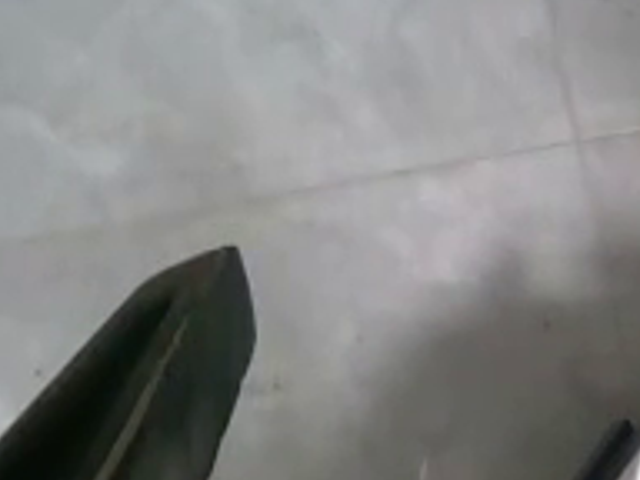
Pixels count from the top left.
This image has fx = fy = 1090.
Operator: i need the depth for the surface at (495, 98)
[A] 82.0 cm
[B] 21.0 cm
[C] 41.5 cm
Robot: A
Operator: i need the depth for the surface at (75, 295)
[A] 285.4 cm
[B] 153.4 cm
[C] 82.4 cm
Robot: C
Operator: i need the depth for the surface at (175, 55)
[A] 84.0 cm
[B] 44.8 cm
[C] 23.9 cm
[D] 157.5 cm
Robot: A
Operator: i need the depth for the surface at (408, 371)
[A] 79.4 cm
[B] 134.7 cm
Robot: A
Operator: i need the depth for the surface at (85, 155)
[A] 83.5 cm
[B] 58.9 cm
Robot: A
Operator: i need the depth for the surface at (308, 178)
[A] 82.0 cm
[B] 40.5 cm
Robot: A
